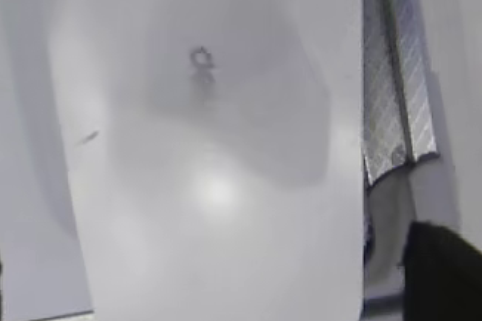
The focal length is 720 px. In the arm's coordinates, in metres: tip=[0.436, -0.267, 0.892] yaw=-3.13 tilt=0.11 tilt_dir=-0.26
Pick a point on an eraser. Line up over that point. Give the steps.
Eraser: at (201, 59)
Going straight down, the gripper lands at: (209, 189)
Offset right in the picture: about -0.002 m
Offset up in the picture: about 0.027 m
Picture right, in the arm's axes = (cos(yaw), sin(yaw)) = (cos(-3.13), sin(-3.13)) = (-1.000, -0.012)
Picture up, in the arm's axes = (-sin(yaw), cos(yaw)) = (0.012, -1.000)
Move = offset right * picture right + offset up * picture up = -0.002 * (-1.000, -0.012) + 0.027 * (0.012, -1.000) = (0.002, -0.027) m
New position = tip + move = (0.436, -0.267) + (0.002, -0.027) = (0.438, -0.294) m
Distance to move = sqrt(0.002^2 + (-0.027)^2) = 0.027 m
Lined up already (within 0.02 m)? 0.027 >= 0.02, so no
